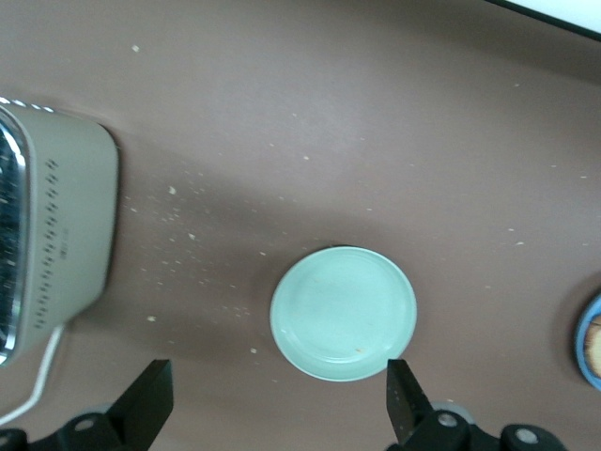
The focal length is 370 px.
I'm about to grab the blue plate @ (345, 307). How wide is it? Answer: 20.2 centimeters, roughly.
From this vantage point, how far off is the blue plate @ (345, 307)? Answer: 51.9 centimeters, roughly.
